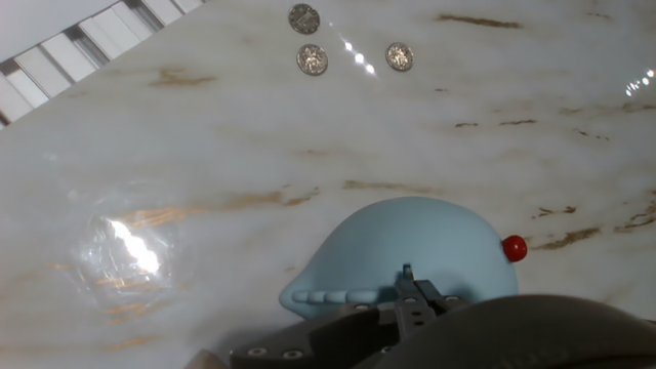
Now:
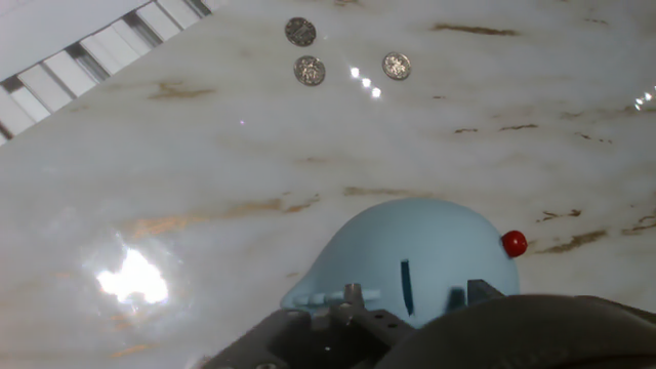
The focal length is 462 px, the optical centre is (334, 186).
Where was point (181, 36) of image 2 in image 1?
[183, 21]
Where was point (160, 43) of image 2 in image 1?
[161, 28]
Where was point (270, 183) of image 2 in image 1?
[270, 176]
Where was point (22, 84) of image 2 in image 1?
[18, 67]
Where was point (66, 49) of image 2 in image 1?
[64, 32]
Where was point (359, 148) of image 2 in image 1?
[360, 141]
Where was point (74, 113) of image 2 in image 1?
[73, 99]
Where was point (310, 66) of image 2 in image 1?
[313, 54]
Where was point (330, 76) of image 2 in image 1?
[332, 66]
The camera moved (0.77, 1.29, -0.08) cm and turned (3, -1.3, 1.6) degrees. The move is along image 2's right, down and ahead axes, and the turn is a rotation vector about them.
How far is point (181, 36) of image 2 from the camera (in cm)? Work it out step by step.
Match in image 1: (183, 21)
Lens distortion: small
Corrected for the turn = (183, 21) rotated by (-3, 1.3, -1.6) degrees = (193, 53)
Disparity in y = 53 - 36 = 17 px
Pixels from centre = 53 - 186 = -133 px
Depth = (focal length * move down - pixels from centre * move ahead) / disparity = (462 * 1.29 - (-133) * (-0.08)) / 17 = (595.98 - 10.64) / 17 = 585.34 / 17 = 34.4 cm
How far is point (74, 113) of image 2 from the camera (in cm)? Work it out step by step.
Match in image 1: (73, 99)
Lens distortion: small
Corrected for the turn = (73, 99) rotated by (-3, 1.3, -1.6) degrees = (87, 132)
Disparity in y = 132 - 113 = 19 px
Pixels from centre = 132 - 186 = -54 px
Depth = (focal length * move down - pixels from centre * move ahead) / disparity = (462 * 1.29 - (-54) * (-0.08)) / 19 = (595.98 - 4.32) / 19 = 591.66 / 19 = 31.1 cm
